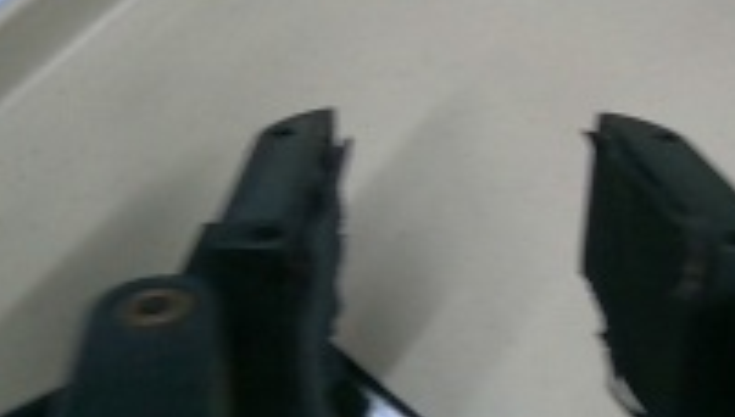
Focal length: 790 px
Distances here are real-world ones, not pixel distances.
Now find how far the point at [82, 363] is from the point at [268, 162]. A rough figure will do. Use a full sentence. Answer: distance from the point at [268, 162] to the point at [82, 363] is roughly 3 cm
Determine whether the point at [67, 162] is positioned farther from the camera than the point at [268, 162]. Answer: Yes
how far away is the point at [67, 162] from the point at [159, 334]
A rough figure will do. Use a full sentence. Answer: The segment joining the point at [159, 334] and the point at [67, 162] has a length of 8 cm.
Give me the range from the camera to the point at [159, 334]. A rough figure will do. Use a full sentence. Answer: The point at [159, 334] appears at a camera distance of 7 cm.
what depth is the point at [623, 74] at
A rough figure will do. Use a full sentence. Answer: Seen from the camera, the point at [623, 74] lies at a depth of 17 cm.
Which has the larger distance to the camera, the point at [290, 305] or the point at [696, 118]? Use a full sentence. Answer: Between the point at [696, 118] and the point at [290, 305], the one that lies farther from the camera is the point at [696, 118].
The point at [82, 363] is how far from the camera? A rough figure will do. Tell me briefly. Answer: The depth of the point at [82, 363] is 7 cm.
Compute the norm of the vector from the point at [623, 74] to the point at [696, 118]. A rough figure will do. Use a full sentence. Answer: In the real scene, the point at [623, 74] and the point at [696, 118] are separated by 2 cm, point to point.
